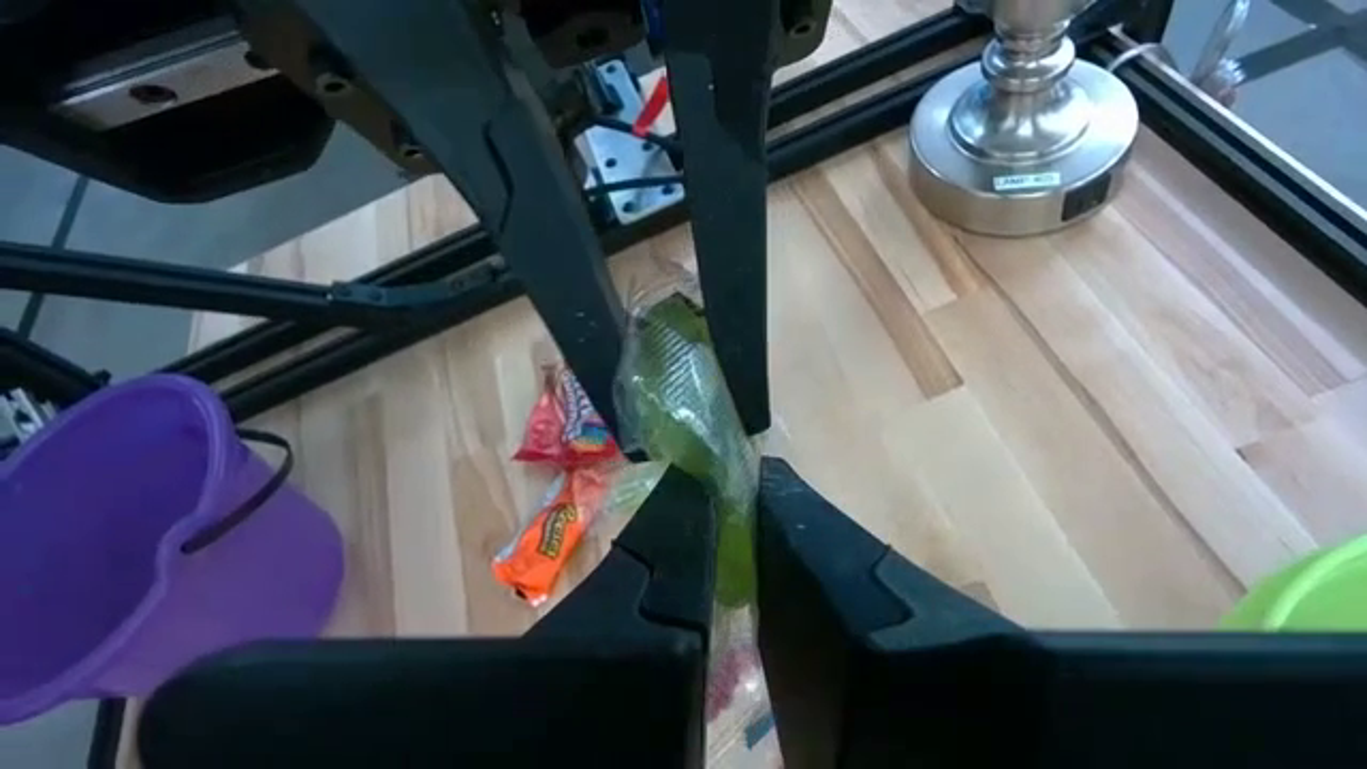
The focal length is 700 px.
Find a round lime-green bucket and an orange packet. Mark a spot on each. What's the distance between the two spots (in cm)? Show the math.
Round lime-green bucket: pixel (1312, 597), depth ≈ 19.8 cm
Orange packet: pixel (528, 565), depth ≈ 38.2 cm
Difference across the image ≈ 26.8 cm
Depth difference = 38.2 - 19.8 = 18.4 cm
Straight-line distance = sqrt(difference across the image^2 + depth difference^2) = sqrt(26.8^2 + 18.4^2) = 32.5 cm
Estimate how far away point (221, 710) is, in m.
0.035
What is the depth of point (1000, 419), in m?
0.362
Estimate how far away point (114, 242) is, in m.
2.380
